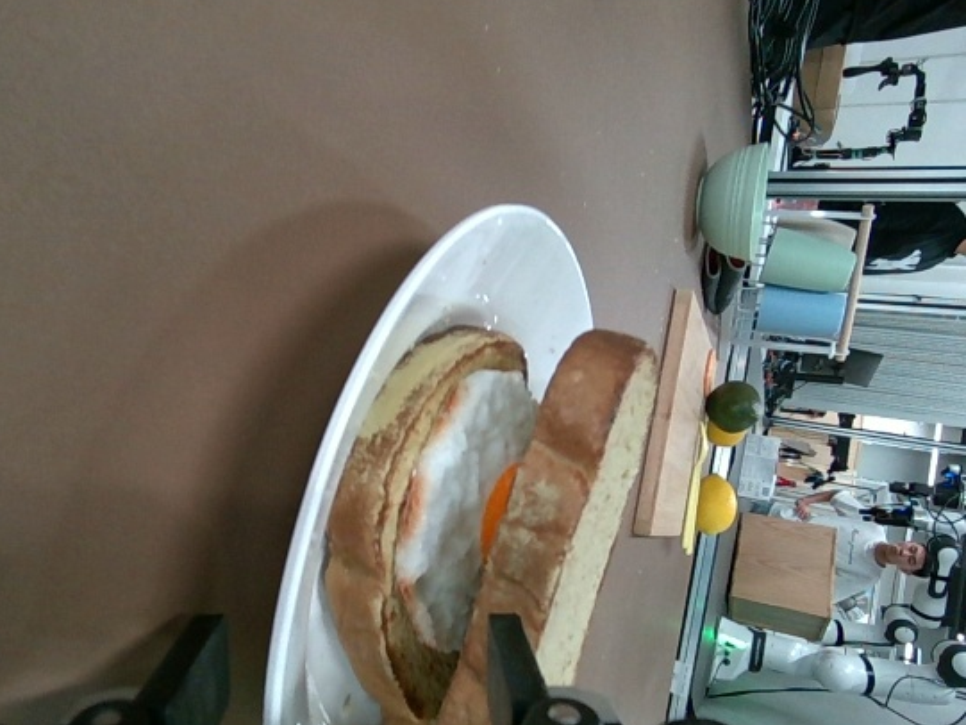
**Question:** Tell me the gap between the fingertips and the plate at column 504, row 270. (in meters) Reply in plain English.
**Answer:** The Euclidean distance from the gripper fingertips to the plate at column 504, row 270 is 0.126m.

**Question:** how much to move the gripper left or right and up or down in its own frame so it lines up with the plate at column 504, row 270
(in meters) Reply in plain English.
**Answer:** To line the gripper up with the plate at column 504, row 270 in its own frame, it should move 0.044m right and 0.094m up.

